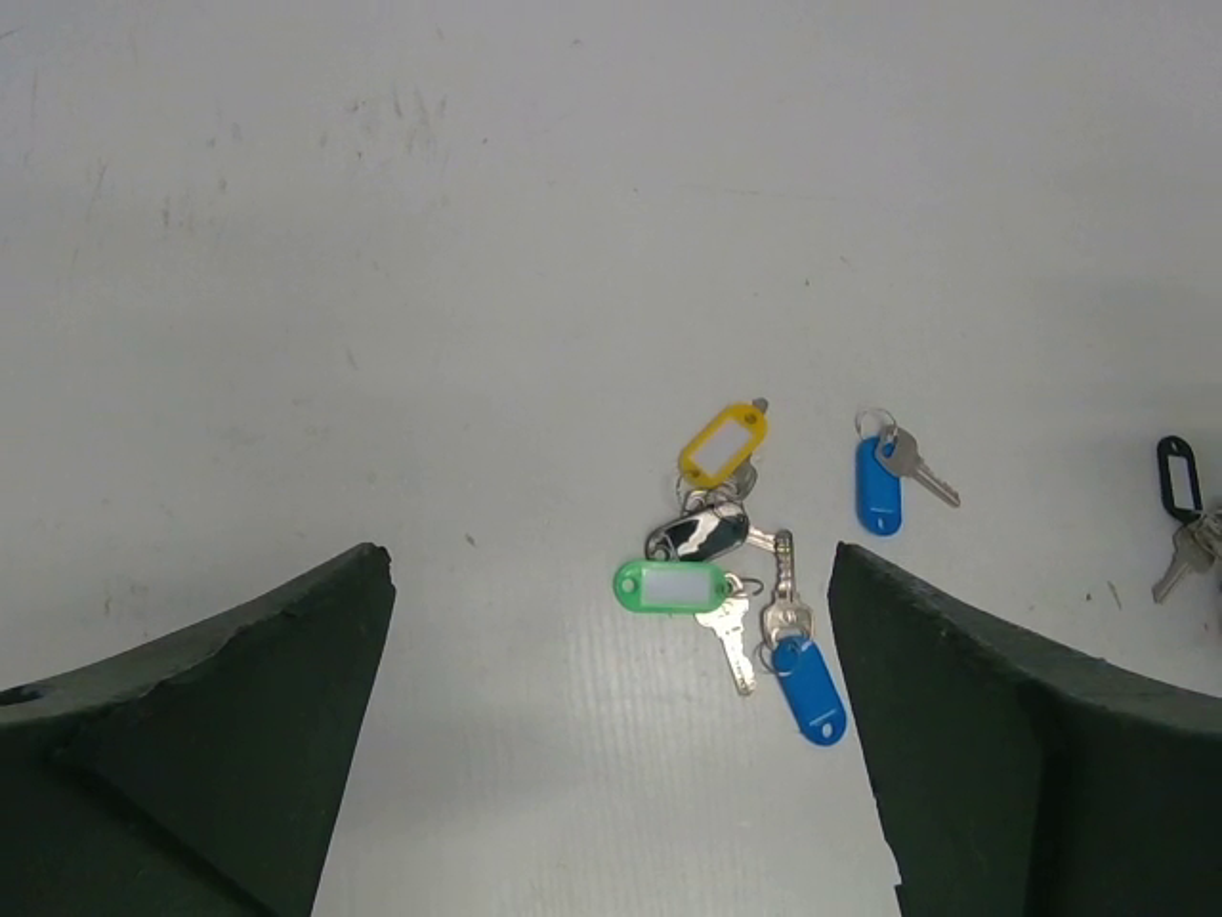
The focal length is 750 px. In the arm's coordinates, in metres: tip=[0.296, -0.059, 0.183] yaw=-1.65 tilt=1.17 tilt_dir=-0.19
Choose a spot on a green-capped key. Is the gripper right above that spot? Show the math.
Green-capped key: at (652, 587)
Going straight down, the gripper lands at: (514, 619)
Gap right in the image ~ 0.056 m
Gap up in the image ~ 0.013 m
Image right, in the arm's axes = (cos(yaw), sin(yaw)) = (cos(-1.65), sin(-1.65)) = (-0.079, -0.997)
Image up, in the arm's axes = (-sin(yaw), cos(yaw)) = (0.997, -0.079)
Move = gap right * image right + gap up * image up = 0.056 * (-0.079, -0.997) + 0.013 * (0.997, -0.079) = (0.009, -0.057) m
Goal = tip + move = (0.296, -0.059) + (0.009, -0.057) = (0.305, -0.116) m
Length of the move = sqrt(0.009**2 + (-0.057)**2) = 0.058 m
Lined up (within 0.02 m)? 0.058 >= 0.02, so no
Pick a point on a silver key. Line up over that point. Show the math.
Silver key: at (905, 463)
Going straight down, the gripper lands at: (514, 619)
Gap right in the image ~ 0.183 m
Gap up in the image ~ 0.078 m
Image right, in the arm's axes = (cos(yaw), sin(yaw)) = (cos(-1.65), sin(-1.65)) = (-0.079, -0.997)
Image up, in the arm's axes = (-sin(yaw), cos(yaw)) = (0.997, -0.079)
Move = gap right * image right + gap up * image up = 0.183 * (-0.079, -0.997) + 0.078 * (0.997, -0.079) = (0.063, -0.189) m
Goal = tip + move = (0.296, -0.059) + (0.063, -0.189) = (0.359, -0.248) m
Length of the move = sqrt(0.063**2 + (-0.189)**2) = 0.199 m
Lined up to begin with (within 0.02 m)? 0.199 >= 0.02, so no
